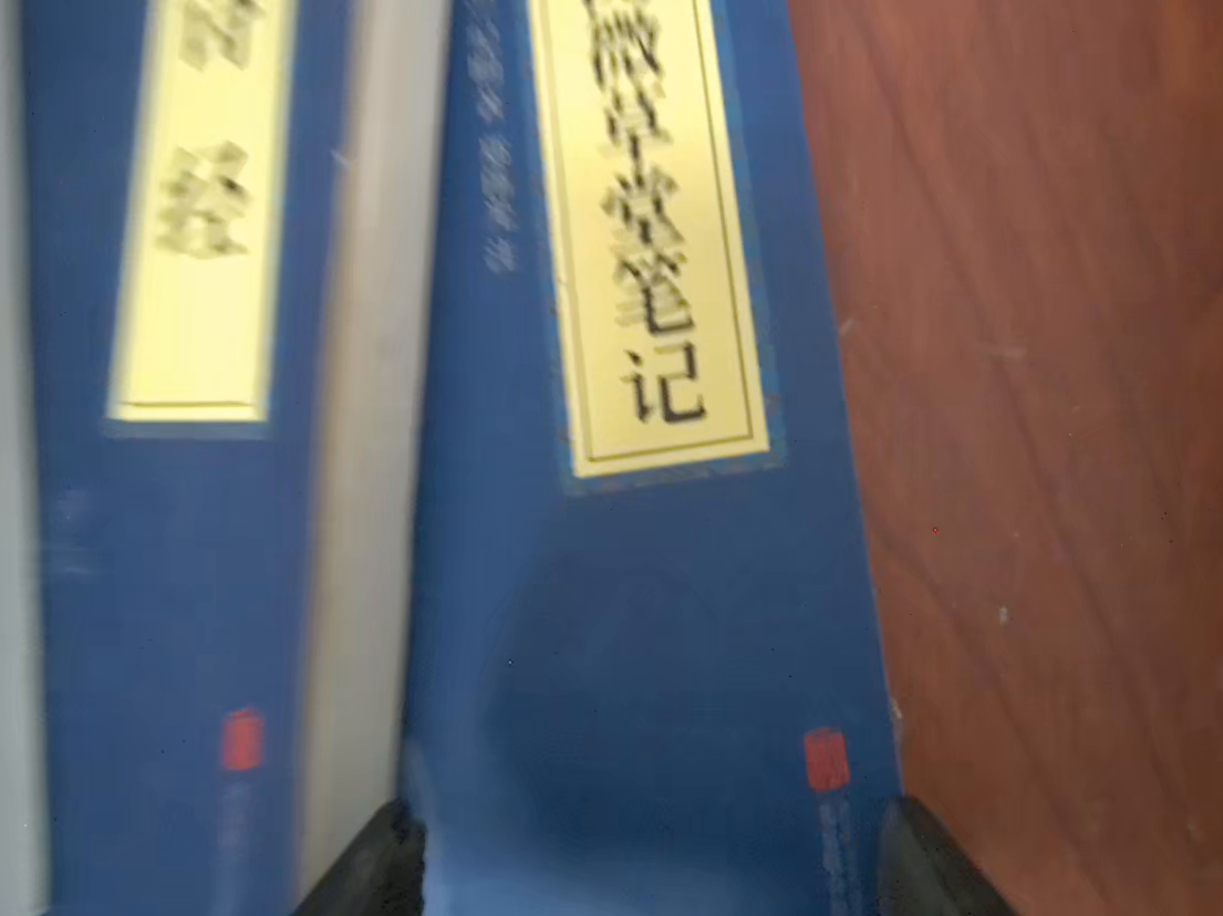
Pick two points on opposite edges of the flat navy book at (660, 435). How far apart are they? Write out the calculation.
Physical size ≈ 6.6 cm
Edge pixels: (424, 435), (850, 435)
Size in pixels = 850 - 424 = 426 px
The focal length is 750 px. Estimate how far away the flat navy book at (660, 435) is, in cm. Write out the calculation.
Distance from the camera = focal length · physical size / size in pixels = 750 · 6.6 / 426 = 11.6 cm
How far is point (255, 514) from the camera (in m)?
0.109
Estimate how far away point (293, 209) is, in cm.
11.1
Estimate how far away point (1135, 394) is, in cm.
11.0
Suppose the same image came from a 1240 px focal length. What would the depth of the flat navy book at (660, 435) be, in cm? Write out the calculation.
Distance from the camera = focal length · physical size / size in pixels = 1240 · 6.6 / 426 = 19.2 cm
